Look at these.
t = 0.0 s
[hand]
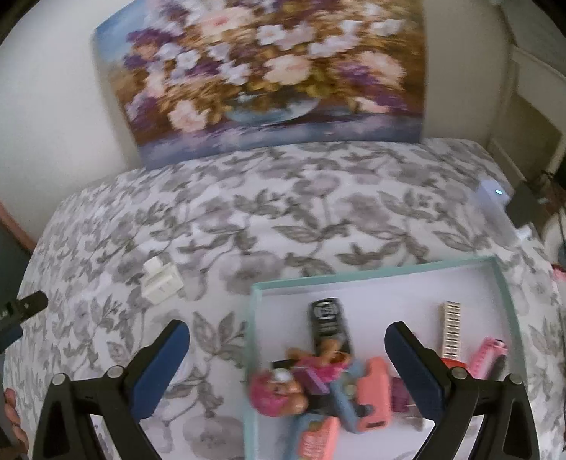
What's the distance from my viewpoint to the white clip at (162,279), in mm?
252
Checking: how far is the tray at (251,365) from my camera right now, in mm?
192
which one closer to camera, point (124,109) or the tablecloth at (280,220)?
tablecloth at (280,220)
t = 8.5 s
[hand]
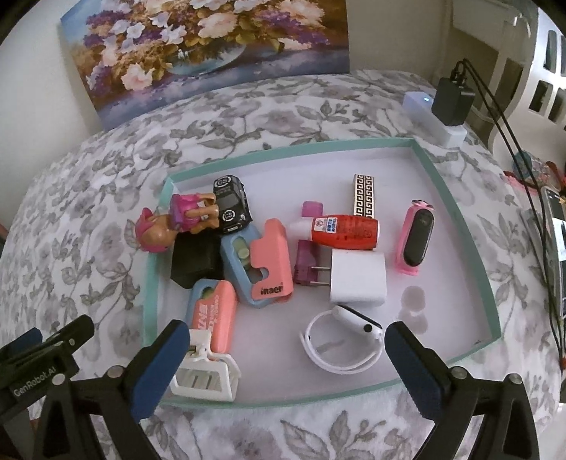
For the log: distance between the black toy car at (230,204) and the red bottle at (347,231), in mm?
102
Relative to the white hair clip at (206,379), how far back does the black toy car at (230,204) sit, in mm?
66
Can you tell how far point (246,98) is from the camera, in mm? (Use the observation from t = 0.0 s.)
367
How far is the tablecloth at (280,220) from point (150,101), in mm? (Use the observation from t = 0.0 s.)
361
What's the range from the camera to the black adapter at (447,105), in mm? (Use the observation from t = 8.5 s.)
230
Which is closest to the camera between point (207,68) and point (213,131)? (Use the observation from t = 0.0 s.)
point (207,68)
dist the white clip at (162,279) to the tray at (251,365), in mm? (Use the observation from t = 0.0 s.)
147
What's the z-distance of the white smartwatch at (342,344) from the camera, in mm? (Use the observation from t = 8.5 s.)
163
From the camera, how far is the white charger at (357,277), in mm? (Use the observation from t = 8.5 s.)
162
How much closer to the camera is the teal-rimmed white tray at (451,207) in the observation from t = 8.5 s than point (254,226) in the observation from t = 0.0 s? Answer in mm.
124
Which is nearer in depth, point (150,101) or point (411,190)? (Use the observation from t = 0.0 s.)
point (411,190)
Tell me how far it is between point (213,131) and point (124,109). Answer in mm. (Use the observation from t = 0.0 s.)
216
